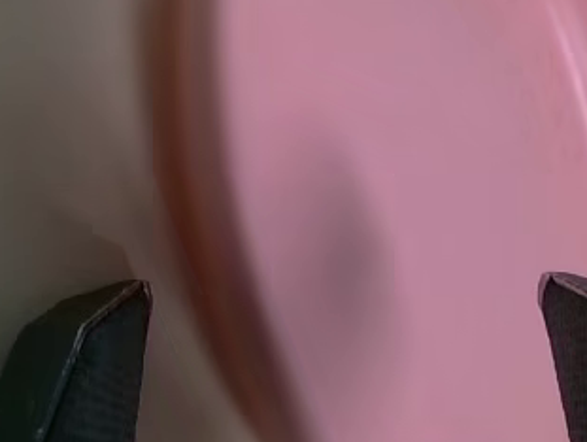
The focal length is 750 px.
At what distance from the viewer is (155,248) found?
4.21 inches

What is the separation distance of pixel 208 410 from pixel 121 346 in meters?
0.027

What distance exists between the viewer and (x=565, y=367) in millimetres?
97

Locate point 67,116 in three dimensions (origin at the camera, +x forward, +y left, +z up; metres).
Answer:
(0.102, 0.031, 0.014)

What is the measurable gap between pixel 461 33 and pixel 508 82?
0.025m

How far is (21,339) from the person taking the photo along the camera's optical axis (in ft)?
0.243

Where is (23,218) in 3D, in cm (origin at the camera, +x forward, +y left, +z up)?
(9.3, 3.4, 0.0)

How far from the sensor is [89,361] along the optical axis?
74 mm

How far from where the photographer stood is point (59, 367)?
0.069 m

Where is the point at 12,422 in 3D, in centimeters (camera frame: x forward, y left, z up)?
(6.3, 2.5, -1.8)

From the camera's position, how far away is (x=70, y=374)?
69mm

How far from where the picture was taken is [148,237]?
0.106 m

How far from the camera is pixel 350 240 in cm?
13.9

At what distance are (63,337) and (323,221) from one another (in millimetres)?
66

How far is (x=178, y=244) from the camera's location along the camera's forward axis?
110 millimetres
